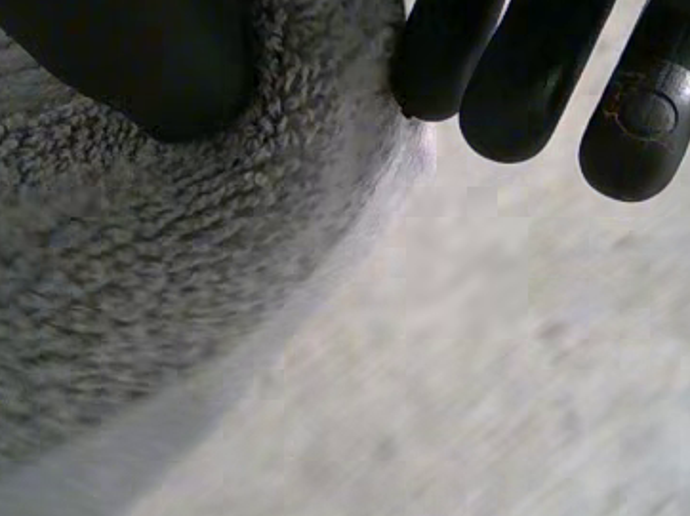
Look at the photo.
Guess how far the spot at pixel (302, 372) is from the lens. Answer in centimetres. 56.2
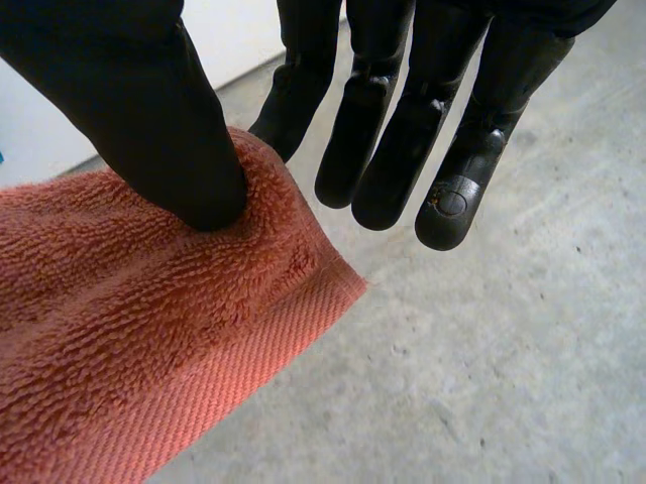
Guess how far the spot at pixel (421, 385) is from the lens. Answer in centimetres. 67.7
